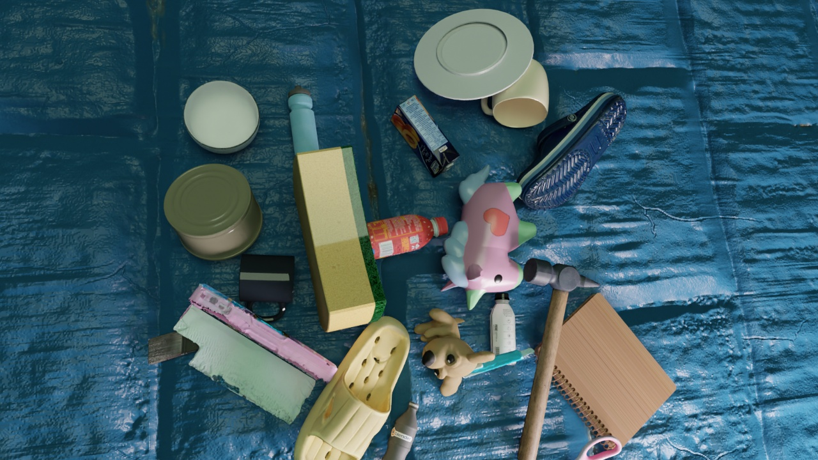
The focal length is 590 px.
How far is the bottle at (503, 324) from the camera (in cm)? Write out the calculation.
Opposite edges: (501, 292), (503, 353)
Physical size ~ 9.9 cm
Apparent size = sqrt((503 - 501)**2 + (353 - 292)**2) = 61 px
Depth = focal length * physical size / apparent size = 590 * 9.9 / 61 = 95.8 cm
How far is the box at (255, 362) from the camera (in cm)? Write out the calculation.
Opposite edges: (190, 296), (327, 382)
Physical size ~ 23.2 cm
Apparent size = sqrt((327 - 190)**2 + (382 - 296)**2) = 162 px
Depth = focal length * physical size / apparent size = 590 * 23.2 / 162 = 84.5 cm
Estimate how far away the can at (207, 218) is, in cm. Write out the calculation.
Opposite edges: (164, 212), (261, 212)
Physical size ~ 14.5 cm
Apparent size = 261 - 164 = 97 px
Depth = focal length * physical size / apparent size = 590 * 14.5 / 97 = 88.2 cm
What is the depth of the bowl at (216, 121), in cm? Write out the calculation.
Opposite edges: (183, 115), (259, 115)
Physical size ~ 12.0 cm
Apparent size = 259 - 183 = 76 px
Depth = focal length * physical size / apparent size = 590 * 12.0 / 76 = 93.2 cm
